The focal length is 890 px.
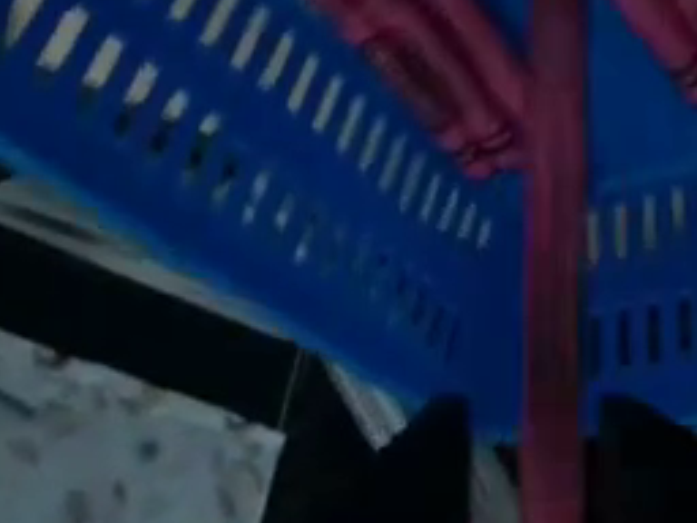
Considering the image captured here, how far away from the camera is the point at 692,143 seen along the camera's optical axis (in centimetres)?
17.2

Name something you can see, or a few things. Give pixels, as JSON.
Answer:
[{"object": "dark purple crayon", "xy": [554, 235]}]

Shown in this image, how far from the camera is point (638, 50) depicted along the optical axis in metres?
0.157

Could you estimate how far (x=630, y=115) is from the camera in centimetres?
17.1

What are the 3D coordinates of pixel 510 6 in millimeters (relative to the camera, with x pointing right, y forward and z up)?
(29, 157, 46)

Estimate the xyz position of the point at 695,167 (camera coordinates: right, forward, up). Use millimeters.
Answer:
(72, 176, 19)

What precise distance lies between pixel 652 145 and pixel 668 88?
0.056 feet

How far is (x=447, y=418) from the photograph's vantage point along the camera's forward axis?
94 millimetres

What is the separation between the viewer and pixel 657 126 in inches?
6.75

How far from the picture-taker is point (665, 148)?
0.176m

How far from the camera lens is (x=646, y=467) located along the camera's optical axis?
8.2cm

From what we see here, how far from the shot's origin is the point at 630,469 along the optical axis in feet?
0.284
